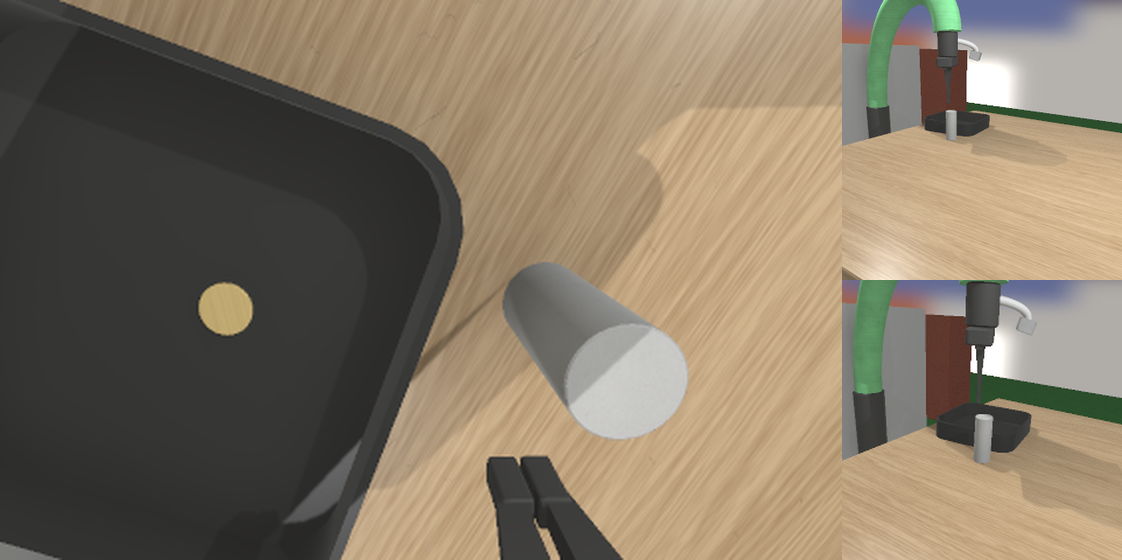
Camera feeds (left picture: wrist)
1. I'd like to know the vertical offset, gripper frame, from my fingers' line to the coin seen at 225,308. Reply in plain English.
According to the wrist camera, the coin seen at 225,308 sits relative to the claw's center line at 11 mm up.
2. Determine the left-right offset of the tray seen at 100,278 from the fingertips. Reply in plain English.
To be in line with the tray seen at 100,278, the fingertips should slide 133 mm to the left.
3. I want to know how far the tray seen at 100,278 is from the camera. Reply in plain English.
From the lens, the tray seen at 100,278 is about 222 mm away.
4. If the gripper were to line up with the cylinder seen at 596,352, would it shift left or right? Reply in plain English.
To line up with the cylinder seen at 596,352, the gripper must shift right.
